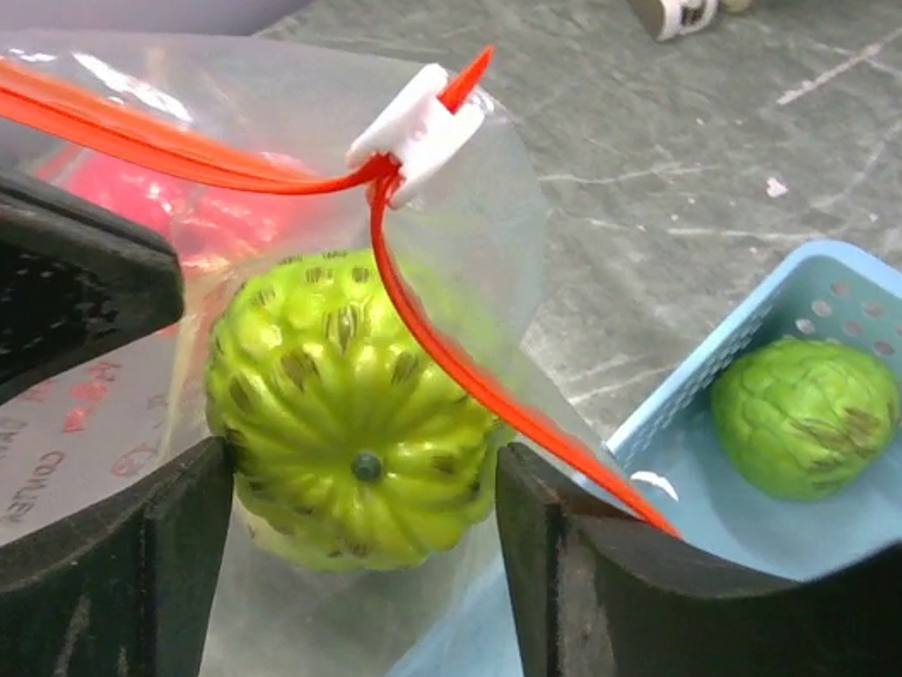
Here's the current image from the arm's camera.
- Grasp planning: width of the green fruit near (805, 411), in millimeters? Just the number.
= 70
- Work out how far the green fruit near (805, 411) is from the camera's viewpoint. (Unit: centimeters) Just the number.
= 27.1
